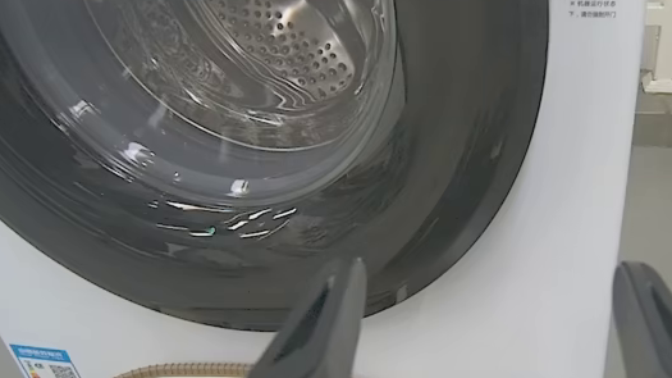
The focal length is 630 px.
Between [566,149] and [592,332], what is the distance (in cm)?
16.5

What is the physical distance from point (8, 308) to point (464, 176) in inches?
18.75

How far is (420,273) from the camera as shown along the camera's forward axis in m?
0.446

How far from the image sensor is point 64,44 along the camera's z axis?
523 mm

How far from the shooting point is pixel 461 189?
401 millimetres

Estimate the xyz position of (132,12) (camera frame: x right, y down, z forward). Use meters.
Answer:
(-0.149, -0.133, 0.515)

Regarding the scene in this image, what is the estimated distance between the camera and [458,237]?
1.378ft

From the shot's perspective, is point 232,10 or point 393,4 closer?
point 393,4

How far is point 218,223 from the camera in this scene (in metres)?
0.512

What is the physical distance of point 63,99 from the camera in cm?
52.7

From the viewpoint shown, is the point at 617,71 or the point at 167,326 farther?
the point at 167,326

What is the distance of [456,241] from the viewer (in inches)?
16.65

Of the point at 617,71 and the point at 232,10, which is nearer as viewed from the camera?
the point at 617,71

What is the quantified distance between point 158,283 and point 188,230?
0.055 meters

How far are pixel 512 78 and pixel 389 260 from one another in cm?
16.0

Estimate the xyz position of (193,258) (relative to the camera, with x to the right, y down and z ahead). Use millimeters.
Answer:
(-104, 51, 518)

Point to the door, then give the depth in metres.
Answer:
(483, 33), 0.346 metres

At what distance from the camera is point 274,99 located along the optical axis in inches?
20.06
